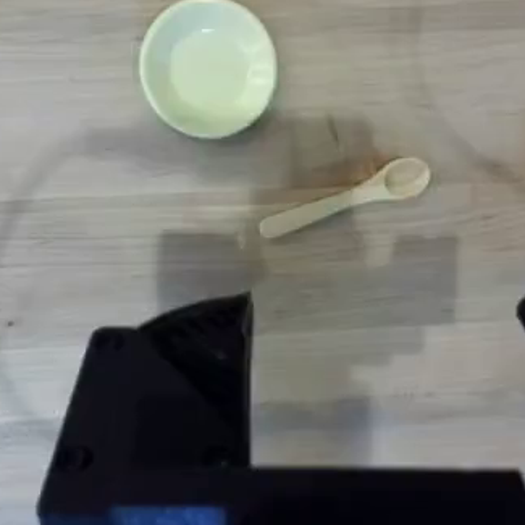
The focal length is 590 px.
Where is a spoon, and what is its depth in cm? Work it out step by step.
Pixel: (398, 183)
Opposite edges: (263, 220), (430, 170)
Apparent size = √((430 - 263)² + (220 - 170)²) = 174 px
Physical size ≈ 10.9 cm
Depth = focal length × physical size / apparent size = 590 × 10.9 / 174 = 37.0 cm
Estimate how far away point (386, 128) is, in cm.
36.6
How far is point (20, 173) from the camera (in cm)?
35.5
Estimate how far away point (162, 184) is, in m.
0.36
